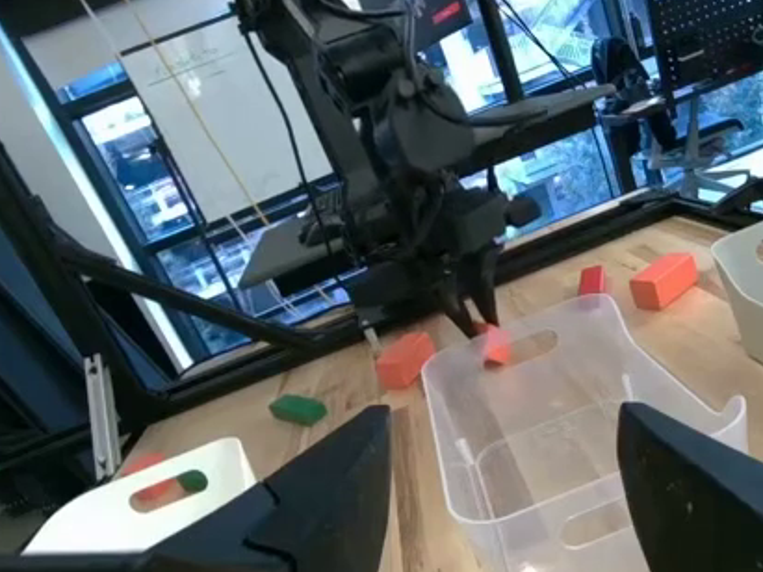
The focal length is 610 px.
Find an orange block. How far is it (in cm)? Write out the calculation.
Position in the image: (669, 277)
Endpoints: (635, 302), (693, 261)
Size in the image = √((693 − 635)² + (302 − 261)²) = 71 px
True size ≈ 6.9 cm
Distance = focal length × true size / size in the image = 610 × 6.9 / 71 = 59.3 cm
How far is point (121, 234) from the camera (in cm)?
333.3
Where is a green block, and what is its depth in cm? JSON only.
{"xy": [301, 409], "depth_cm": 59.8}
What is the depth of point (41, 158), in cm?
298.2
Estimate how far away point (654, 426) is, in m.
0.093
